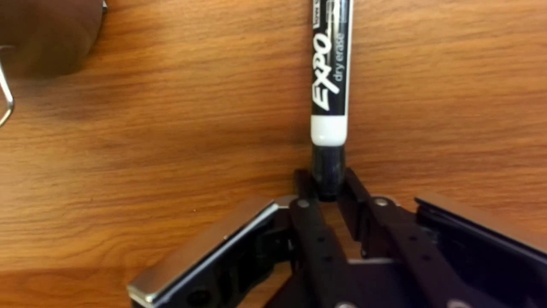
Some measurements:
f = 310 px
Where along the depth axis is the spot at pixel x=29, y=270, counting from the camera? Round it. 0.21 m
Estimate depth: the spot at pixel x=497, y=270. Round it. 0.10 m
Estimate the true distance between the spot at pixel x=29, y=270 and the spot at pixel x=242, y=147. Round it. 0.17 m
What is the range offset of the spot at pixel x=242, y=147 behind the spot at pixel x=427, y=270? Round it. 0.10 m
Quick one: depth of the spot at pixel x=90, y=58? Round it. 0.17 m
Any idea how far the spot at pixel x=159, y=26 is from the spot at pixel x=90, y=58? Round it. 0.04 m
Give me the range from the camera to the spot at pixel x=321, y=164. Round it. 0.15 m
